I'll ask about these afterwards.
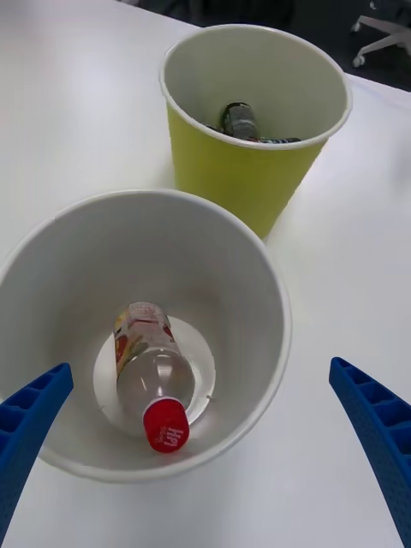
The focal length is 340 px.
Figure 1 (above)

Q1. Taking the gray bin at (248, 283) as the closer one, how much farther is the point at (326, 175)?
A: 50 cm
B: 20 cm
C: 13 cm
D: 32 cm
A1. D

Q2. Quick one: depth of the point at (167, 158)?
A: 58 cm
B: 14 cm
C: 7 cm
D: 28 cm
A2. A

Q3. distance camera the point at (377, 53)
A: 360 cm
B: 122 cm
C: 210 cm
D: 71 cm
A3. C

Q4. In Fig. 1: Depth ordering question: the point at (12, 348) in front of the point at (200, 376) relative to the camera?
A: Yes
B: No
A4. A

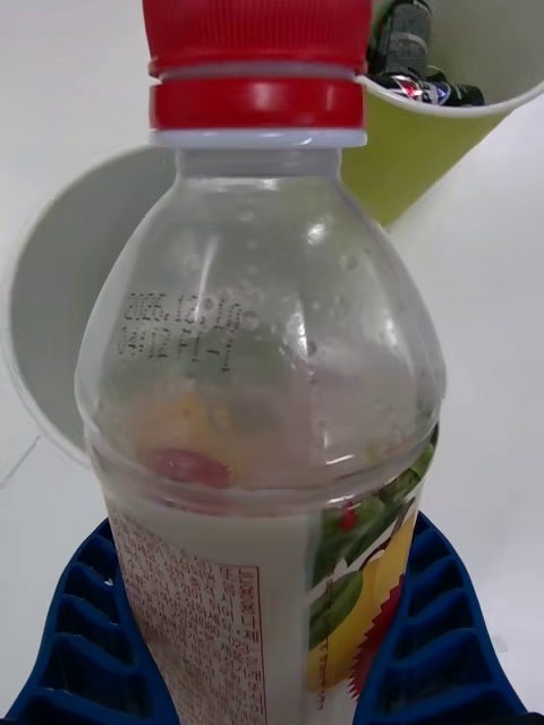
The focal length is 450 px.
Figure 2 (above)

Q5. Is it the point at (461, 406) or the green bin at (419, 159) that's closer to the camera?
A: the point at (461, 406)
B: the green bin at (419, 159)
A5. B

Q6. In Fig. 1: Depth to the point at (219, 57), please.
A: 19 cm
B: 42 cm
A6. B

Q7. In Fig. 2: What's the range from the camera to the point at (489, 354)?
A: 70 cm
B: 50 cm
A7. B

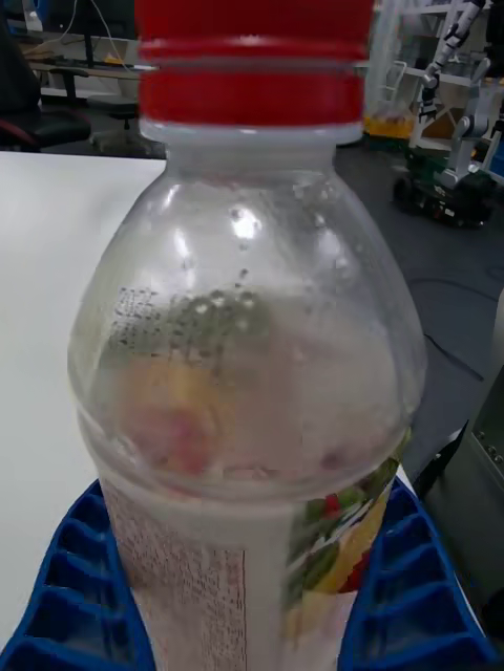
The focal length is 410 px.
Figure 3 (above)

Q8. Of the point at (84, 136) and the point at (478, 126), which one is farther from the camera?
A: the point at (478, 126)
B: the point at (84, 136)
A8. A

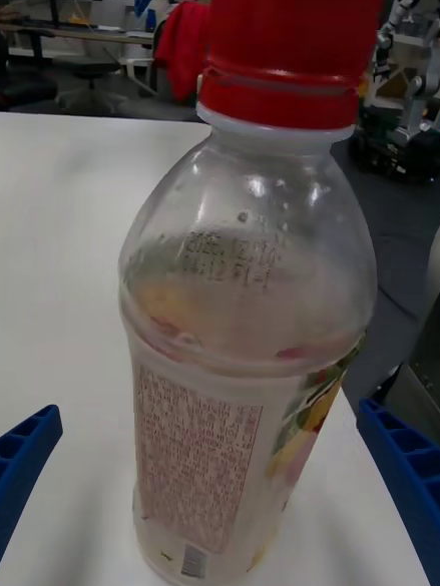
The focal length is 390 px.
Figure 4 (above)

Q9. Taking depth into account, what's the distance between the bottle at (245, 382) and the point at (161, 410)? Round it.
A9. 3 cm.

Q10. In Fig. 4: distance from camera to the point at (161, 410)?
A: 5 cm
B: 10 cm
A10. B

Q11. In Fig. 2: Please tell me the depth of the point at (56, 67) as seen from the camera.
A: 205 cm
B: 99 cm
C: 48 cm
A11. C

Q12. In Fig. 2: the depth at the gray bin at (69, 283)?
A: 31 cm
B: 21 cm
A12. A

